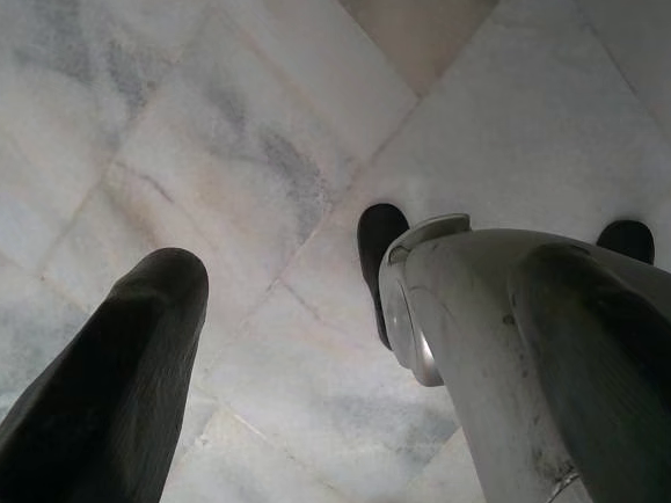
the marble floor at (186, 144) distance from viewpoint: 56.1cm.
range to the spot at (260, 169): 56.3cm.
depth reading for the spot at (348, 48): 53.9cm.
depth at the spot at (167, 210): 57.2cm.
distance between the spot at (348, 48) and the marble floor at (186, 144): 22.2cm.
